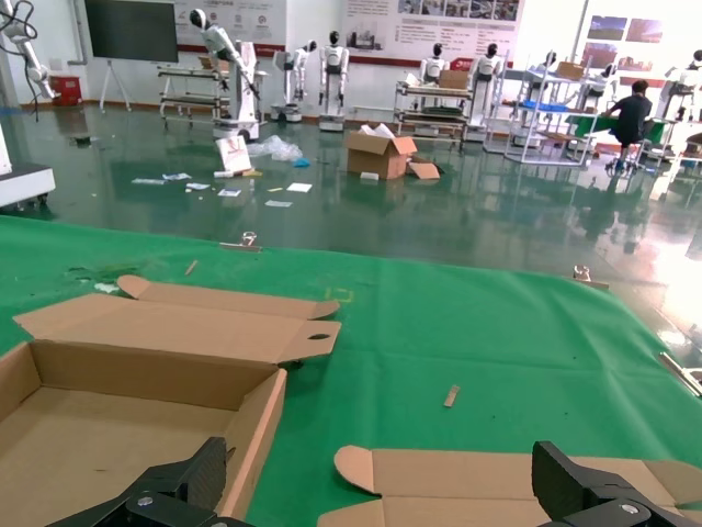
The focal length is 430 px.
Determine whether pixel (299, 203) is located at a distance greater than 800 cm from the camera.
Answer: Nope.
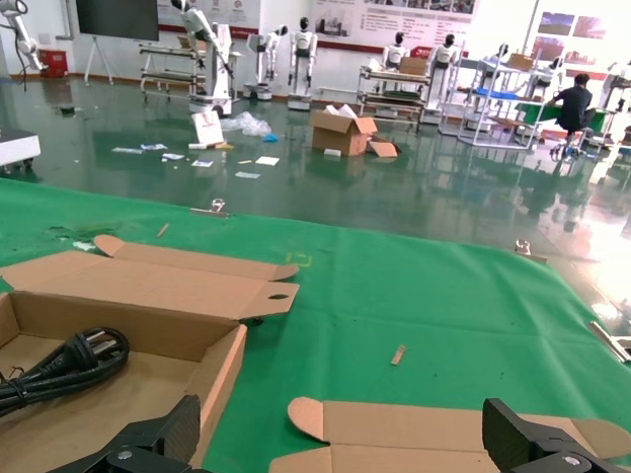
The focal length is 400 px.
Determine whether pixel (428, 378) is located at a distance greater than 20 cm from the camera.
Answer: Yep.
